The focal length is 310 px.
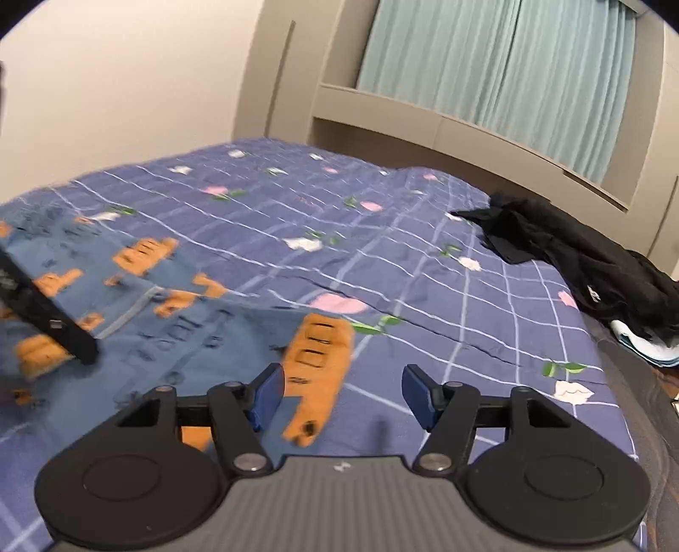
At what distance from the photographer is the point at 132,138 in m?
1.135

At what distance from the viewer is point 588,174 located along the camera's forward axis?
146.7cm

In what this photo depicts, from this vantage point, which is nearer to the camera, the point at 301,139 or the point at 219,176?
the point at 219,176

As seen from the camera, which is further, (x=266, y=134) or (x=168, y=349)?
(x=266, y=134)

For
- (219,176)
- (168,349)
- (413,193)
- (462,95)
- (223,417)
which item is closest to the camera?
(223,417)

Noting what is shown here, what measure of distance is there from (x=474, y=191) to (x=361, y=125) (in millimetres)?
851

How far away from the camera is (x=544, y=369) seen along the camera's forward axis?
0.794 ft

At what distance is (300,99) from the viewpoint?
5.089 ft

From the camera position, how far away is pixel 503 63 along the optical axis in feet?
4.547

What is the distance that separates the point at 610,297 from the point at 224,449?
0.790 meters

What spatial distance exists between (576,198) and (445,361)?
163.6 centimetres

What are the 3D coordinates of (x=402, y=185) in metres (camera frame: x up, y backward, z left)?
(0.297, -0.818, -0.170)

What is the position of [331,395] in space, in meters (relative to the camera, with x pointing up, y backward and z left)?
(-0.053, -0.158, 0.005)

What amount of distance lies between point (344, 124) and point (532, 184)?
1050 mm

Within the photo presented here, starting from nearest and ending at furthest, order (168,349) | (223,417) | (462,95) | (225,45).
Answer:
(223,417) → (168,349) → (225,45) → (462,95)

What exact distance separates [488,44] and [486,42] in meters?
0.019

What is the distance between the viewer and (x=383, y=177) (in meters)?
0.893

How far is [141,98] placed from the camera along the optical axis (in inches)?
41.52

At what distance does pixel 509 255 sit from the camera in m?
0.506

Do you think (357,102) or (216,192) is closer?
(216,192)

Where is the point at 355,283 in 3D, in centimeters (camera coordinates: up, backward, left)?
(1.0, -29.1, -1.4)

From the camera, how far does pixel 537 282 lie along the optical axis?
0.408 meters

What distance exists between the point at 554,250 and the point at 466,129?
1069 millimetres
